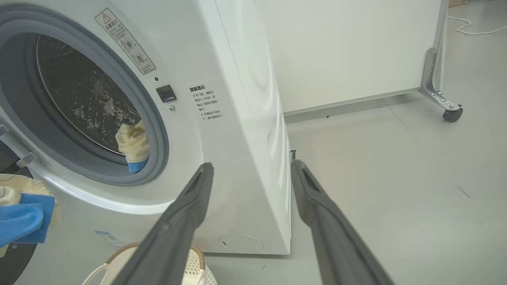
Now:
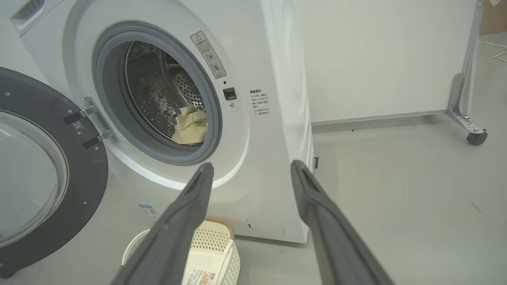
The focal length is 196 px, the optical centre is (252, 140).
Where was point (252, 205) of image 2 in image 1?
[222, 223]
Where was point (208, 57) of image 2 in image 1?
[126, 45]
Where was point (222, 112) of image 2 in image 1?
[162, 118]
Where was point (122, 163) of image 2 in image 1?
[59, 189]
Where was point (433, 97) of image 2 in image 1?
[406, 76]
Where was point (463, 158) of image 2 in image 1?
[441, 137]
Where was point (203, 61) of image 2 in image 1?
[120, 52]
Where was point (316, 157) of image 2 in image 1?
[292, 150]
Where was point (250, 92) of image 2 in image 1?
[190, 89]
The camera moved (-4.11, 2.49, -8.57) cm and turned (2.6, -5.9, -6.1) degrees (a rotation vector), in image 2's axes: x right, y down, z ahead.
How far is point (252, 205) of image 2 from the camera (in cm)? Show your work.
Match in image 1: (222, 223)
Lens distortion: small
Corrected for the turn = (222, 223) rotated by (-2.6, 5.9, 6.1) degrees = (233, 230)
Disparity in y = 230 - 205 = 25 px
Pixels from centre = 230 - 140 = 90 px
Depth = (focal length * move down - pixels from centre * move ahead) / disparity = (196 * 2.49 - 90 * (-8.57)) / 25 = (488.04 - (-771.3)) / 25 = 1259.34 / 25 = 50.4 cm
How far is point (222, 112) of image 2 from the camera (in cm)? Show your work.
Match in image 1: (162, 118)
Lens distortion: small
Corrected for the turn = (162, 118) rotated by (-2.6, 5.9, 6.1) degrees = (188, 120)
Disparity in x = 188 - 222 = -34 px
Pixels from centre = 188 - 252 = -64 px
Depth = (focal length * move right - pixels from centre * move ahead) / disparity = (196 * (-4.11) - (-64) * (-8.57)) / (-34) = (-805.56 - 548.48) / (-34) = -1354.04 / (-34) = 39.8 cm
